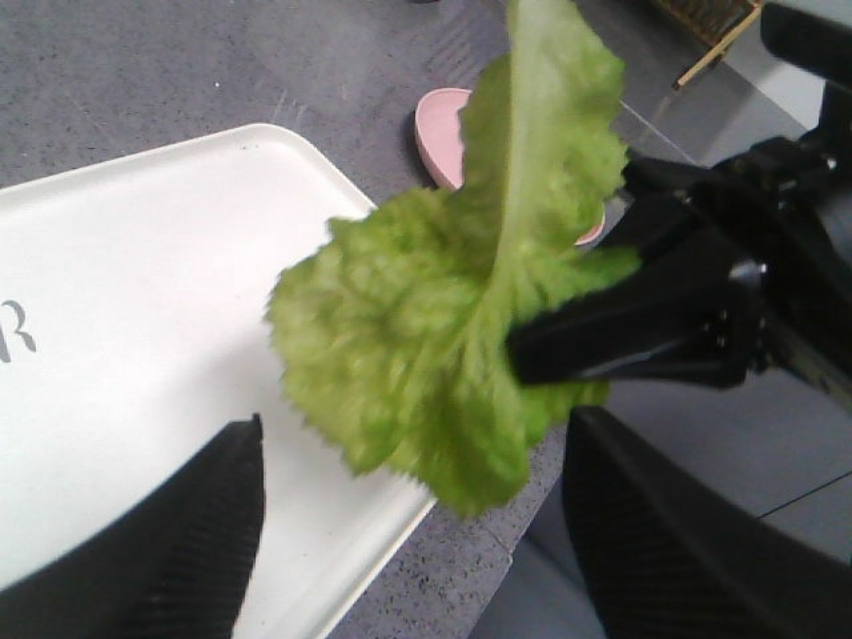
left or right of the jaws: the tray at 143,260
left
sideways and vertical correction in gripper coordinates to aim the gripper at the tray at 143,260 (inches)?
5.7 left, 1.9 down
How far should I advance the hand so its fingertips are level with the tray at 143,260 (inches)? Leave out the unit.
9.9
